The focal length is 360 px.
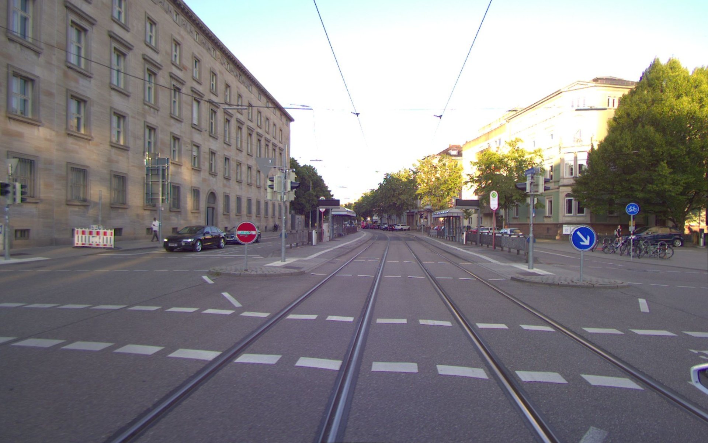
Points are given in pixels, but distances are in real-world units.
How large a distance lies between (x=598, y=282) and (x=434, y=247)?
14.4 m

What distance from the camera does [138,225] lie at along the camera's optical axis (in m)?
28.1

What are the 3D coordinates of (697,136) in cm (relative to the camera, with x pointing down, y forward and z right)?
(-668, 2884, 2703)

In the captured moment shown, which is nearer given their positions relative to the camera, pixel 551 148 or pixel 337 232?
pixel 337 232

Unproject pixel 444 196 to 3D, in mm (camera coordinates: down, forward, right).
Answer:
(-4817, 64811, 15722)

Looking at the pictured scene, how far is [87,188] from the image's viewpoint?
76.2ft

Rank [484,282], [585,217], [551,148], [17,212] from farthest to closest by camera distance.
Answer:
[551,148]
[585,217]
[17,212]
[484,282]

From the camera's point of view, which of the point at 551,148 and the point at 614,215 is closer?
the point at 614,215

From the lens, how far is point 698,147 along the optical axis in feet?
94.8

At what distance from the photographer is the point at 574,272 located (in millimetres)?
11506

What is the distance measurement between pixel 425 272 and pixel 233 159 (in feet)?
126

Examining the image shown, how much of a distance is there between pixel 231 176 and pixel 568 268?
3924cm

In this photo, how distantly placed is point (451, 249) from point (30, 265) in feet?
61.2

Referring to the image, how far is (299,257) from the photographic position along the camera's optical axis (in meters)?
14.8

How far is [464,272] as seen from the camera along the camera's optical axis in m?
11.7

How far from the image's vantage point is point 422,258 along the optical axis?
632 inches

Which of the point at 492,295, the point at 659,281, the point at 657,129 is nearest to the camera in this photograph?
the point at 492,295

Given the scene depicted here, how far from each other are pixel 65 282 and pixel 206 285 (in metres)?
3.82

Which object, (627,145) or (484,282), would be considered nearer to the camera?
(484,282)

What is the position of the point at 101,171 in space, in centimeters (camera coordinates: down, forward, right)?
(-339, 2443, -1715)

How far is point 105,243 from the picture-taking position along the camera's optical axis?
2045 centimetres

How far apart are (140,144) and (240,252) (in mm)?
16445

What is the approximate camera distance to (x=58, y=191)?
21333mm
